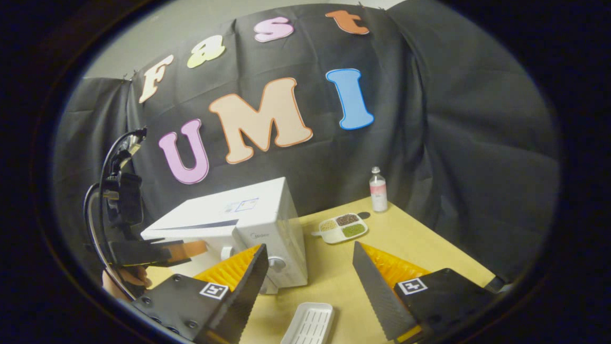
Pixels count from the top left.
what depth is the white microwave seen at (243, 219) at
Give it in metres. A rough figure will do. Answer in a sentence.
Measured from the camera, the white microwave seen at (243, 219) is 0.29 metres away.

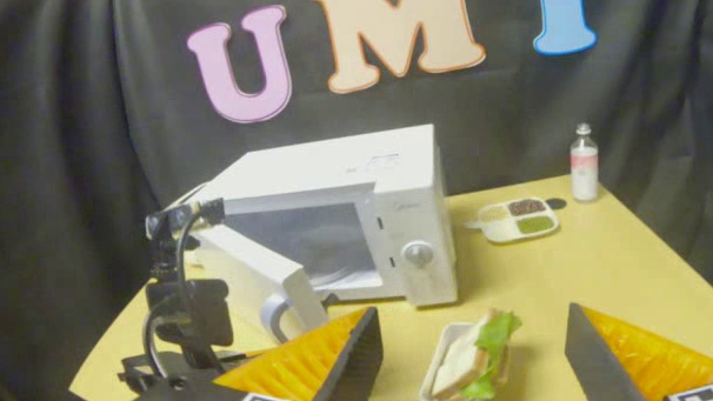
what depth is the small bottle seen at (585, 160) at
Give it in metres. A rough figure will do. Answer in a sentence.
Measured from the camera, the small bottle seen at (585, 160) is 0.66 metres away.

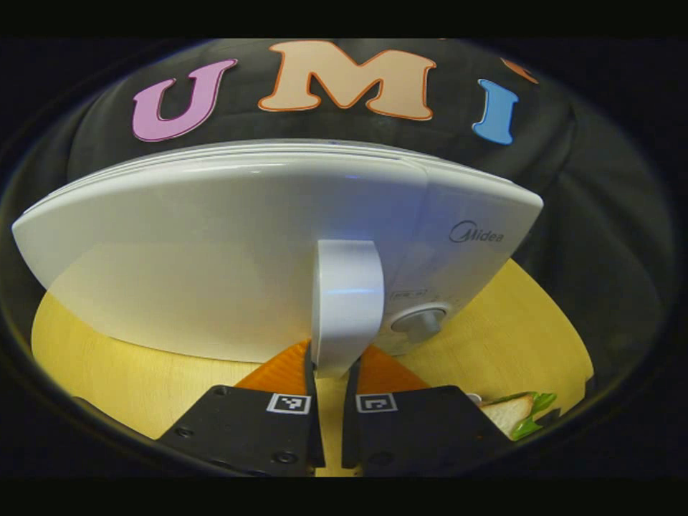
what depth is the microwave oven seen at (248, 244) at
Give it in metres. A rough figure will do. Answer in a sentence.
Measured from the camera, the microwave oven seen at (248, 244) is 0.08 metres away.

